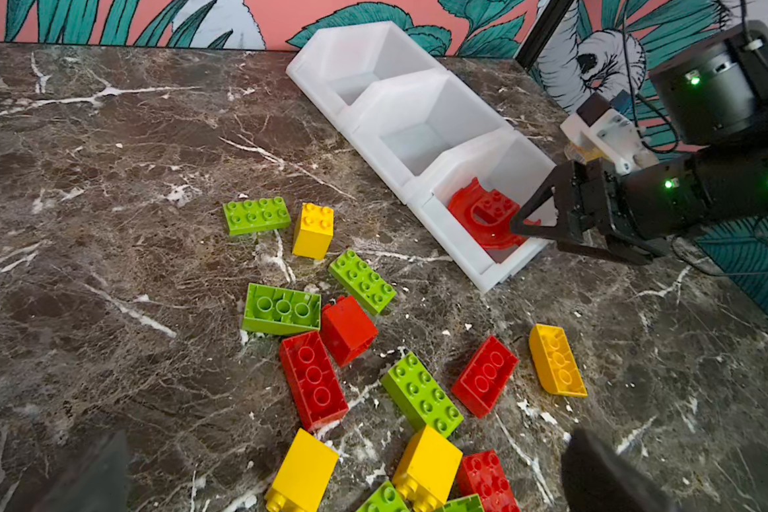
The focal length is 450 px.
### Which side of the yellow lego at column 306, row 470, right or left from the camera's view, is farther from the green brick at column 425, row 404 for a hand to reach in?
left

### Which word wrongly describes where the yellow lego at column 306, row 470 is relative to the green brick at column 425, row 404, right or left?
right

